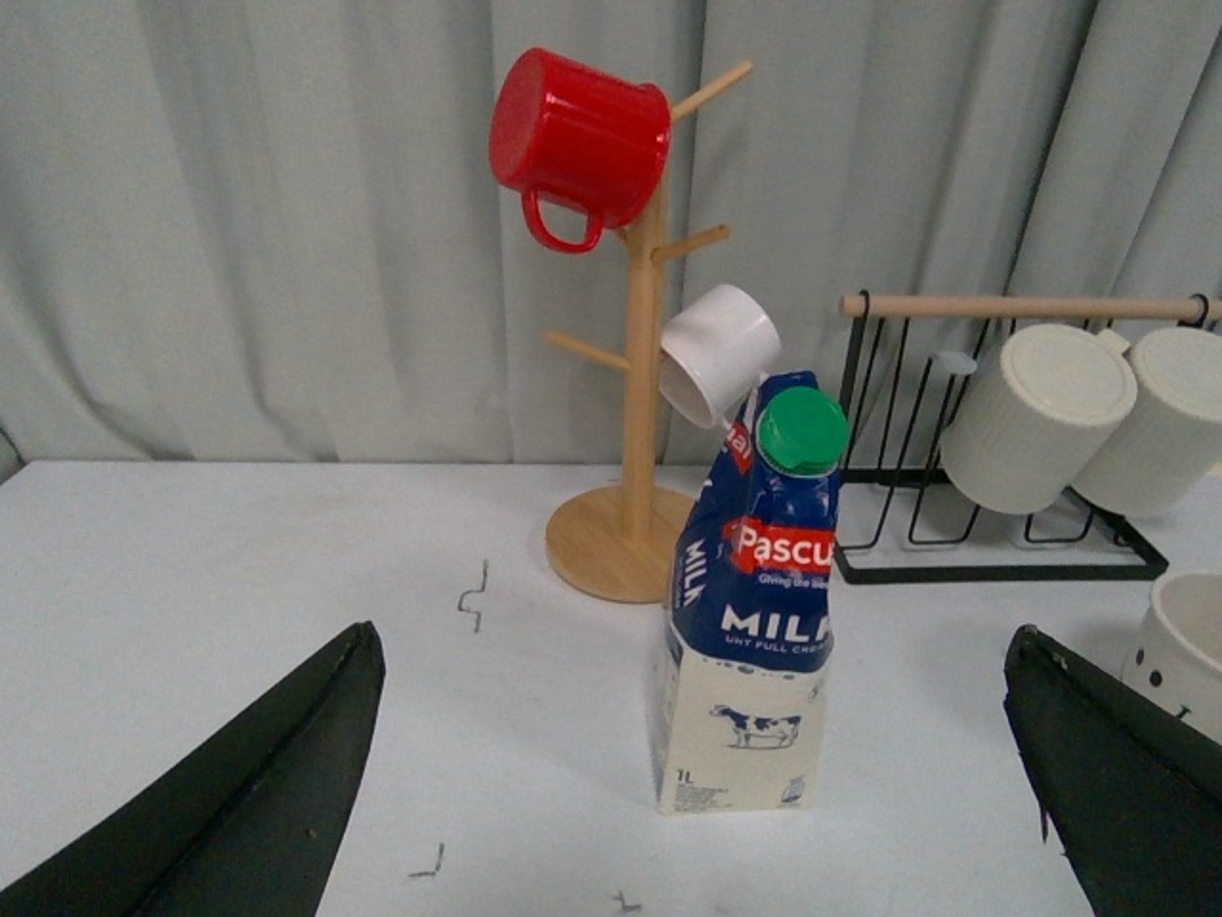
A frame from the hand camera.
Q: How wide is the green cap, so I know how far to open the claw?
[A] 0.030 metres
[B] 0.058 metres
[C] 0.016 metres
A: [A]
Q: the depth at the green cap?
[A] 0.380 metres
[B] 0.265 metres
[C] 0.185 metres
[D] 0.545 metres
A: [B]
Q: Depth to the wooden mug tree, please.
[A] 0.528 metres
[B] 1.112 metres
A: [A]
